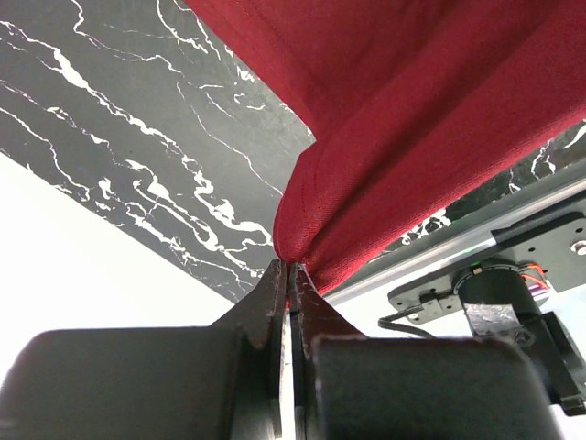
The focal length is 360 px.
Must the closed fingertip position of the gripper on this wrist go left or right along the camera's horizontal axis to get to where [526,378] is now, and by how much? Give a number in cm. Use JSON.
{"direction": "right", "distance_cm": 2.3}

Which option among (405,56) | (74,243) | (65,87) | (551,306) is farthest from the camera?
(551,306)

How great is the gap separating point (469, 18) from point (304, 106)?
109mm

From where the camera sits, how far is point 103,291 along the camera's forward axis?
0.36 m

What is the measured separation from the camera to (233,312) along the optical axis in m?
0.09

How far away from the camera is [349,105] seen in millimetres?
239

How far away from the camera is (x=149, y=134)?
28.1cm

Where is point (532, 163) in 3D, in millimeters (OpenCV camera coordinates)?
(191, -48, 284)

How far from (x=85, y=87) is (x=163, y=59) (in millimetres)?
66

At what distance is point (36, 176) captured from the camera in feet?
1.03

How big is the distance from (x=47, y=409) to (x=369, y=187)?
0.16 m

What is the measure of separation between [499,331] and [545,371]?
0.154ft

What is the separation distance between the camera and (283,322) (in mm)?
85

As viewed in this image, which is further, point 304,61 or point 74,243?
point 74,243

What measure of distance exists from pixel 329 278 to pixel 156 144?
0.691 feet

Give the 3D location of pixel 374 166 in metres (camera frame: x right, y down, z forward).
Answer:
(0.041, -0.029, 0.182)

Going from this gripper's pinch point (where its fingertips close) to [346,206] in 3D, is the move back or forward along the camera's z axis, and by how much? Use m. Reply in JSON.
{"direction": "forward", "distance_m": 0.025}

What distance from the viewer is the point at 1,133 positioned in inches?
11.29

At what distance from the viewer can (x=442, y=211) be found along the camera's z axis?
0.32m

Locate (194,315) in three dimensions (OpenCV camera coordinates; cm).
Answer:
(-12.6, 11.6, 44.9)

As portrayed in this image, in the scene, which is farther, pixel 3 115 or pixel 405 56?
pixel 3 115

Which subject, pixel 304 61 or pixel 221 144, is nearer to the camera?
pixel 304 61

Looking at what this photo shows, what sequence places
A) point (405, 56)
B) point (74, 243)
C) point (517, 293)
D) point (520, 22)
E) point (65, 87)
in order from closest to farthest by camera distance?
1. point (520, 22)
2. point (405, 56)
3. point (65, 87)
4. point (517, 293)
5. point (74, 243)

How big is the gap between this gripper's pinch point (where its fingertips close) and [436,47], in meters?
0.15

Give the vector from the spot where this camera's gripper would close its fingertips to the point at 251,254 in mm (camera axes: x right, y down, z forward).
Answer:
(-43, 13, 221)

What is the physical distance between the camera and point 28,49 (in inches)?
9.54

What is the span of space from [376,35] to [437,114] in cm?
7.3
